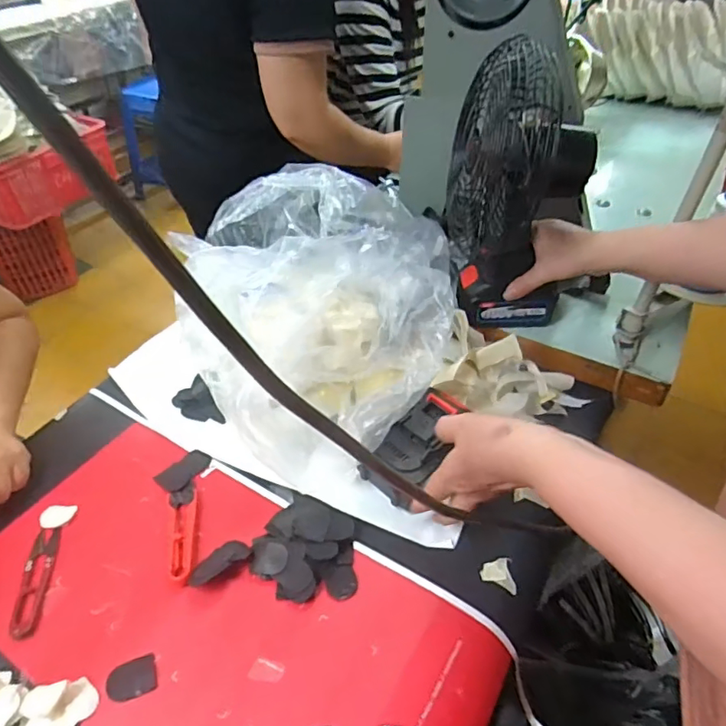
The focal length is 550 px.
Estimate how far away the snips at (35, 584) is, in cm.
48.5
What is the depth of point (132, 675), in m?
0.424
